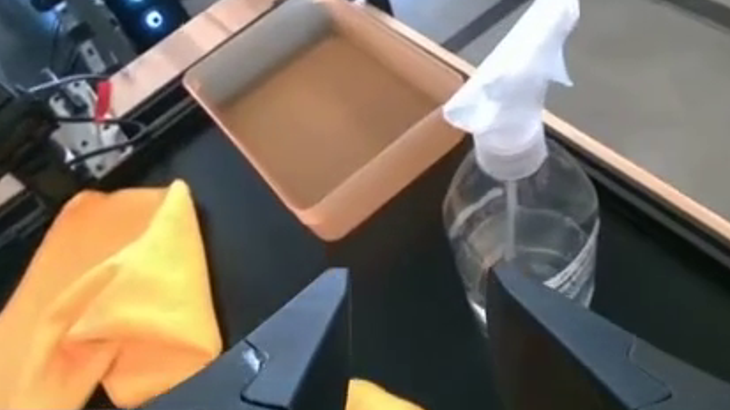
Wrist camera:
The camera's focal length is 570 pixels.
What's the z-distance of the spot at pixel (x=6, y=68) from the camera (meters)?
2.093 meters.

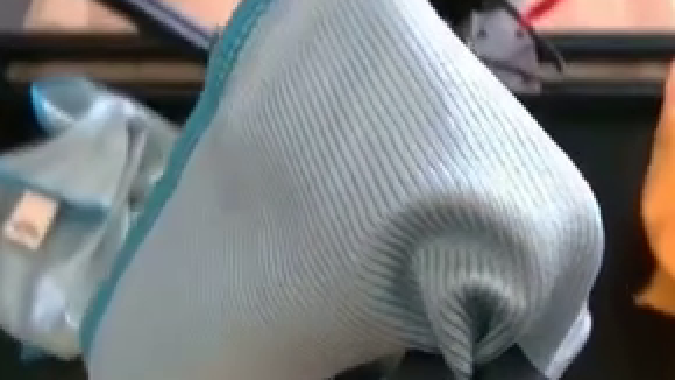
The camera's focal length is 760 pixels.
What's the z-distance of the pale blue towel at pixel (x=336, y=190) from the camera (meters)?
0.100 meters.

